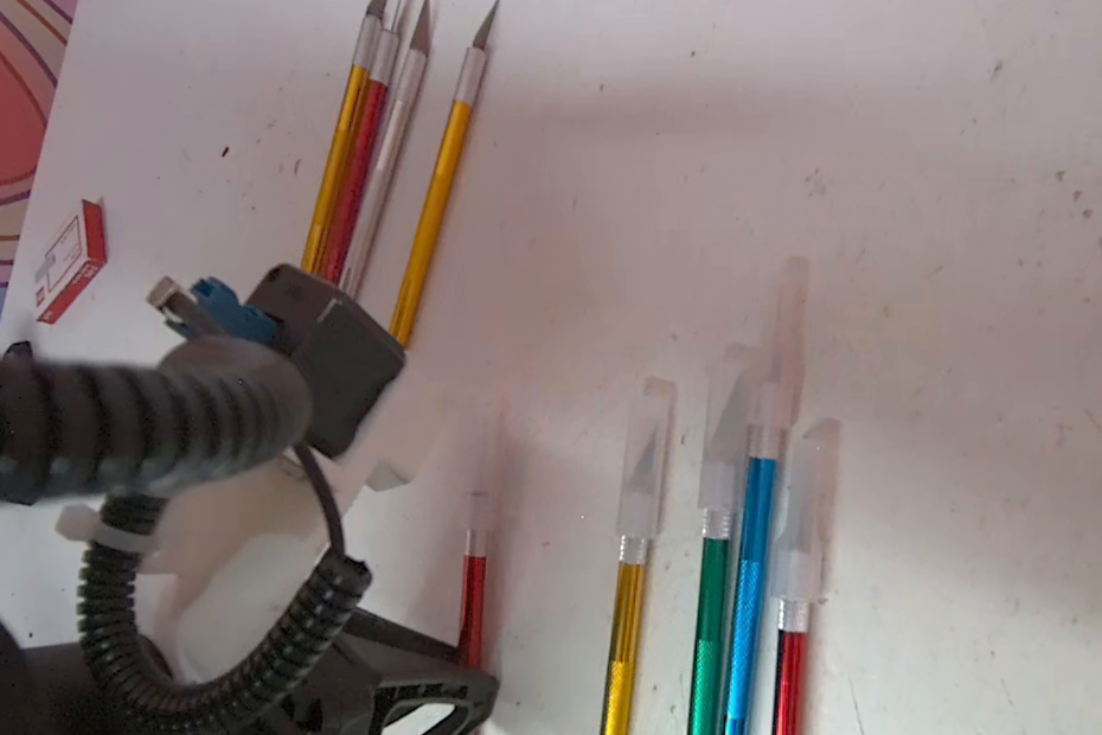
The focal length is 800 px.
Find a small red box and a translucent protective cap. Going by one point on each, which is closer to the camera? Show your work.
Small red box: at (81, 250), depth ≈ 46.3 cm
Translucent protective cap: at (649, 419), depth ≈ 25.0 cm
Depths: 25.0 < 46.3
Closer: translucent protective cap
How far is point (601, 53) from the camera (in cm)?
28.0
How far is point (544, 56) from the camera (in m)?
0.295
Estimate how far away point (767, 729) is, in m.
0.219
